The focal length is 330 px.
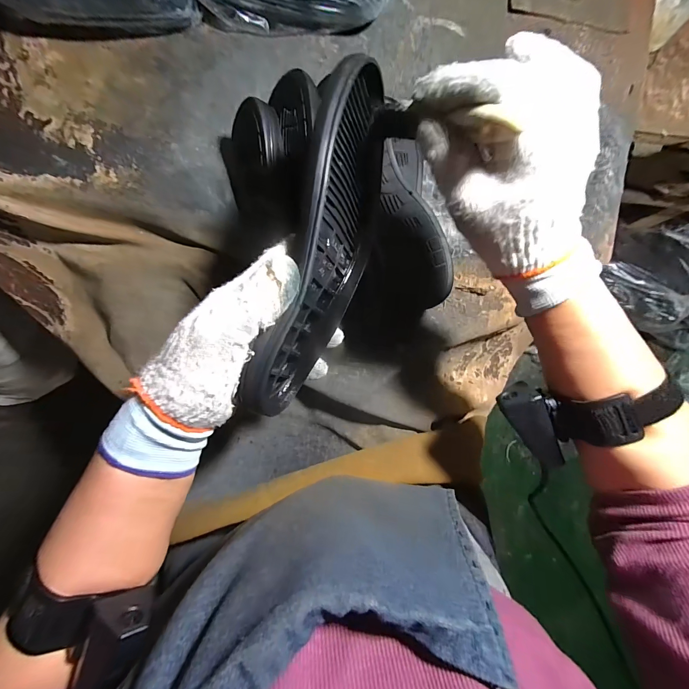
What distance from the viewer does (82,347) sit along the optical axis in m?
0.446

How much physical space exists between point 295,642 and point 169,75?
23.34 inches

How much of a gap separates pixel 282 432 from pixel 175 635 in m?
0.256

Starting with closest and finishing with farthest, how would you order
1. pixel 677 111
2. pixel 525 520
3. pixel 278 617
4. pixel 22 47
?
pixel 278 617 → pixel 22 47 → pixel 677 111 → pixel 525 520

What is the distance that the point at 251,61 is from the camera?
17.27 inches

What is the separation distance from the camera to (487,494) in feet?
3.174

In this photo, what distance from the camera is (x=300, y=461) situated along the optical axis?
42.6cm

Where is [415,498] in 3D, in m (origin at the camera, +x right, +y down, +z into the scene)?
(0.063, 0.137, 0.296)

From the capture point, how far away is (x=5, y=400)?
863 millimetres

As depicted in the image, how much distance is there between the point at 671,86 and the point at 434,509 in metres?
0.758

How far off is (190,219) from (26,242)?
0.235m

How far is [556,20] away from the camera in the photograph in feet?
1.601

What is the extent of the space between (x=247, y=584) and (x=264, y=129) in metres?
0.388

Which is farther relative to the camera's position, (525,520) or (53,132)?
(525,520)

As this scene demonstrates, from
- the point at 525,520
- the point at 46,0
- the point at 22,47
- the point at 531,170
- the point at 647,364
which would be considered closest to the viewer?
the point at 531,170

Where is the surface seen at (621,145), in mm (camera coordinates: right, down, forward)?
(386, -277, 464)

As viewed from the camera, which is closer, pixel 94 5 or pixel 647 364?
pixel 647 364

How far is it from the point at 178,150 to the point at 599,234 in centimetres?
56.1

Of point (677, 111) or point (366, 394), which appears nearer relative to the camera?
point (366, 394)

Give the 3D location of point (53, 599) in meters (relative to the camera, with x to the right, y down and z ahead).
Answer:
(-0.177, 0.156, 0.203)

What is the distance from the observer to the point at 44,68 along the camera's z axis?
41.0 cm

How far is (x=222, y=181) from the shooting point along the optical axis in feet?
1.367

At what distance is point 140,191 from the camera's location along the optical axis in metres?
0.409
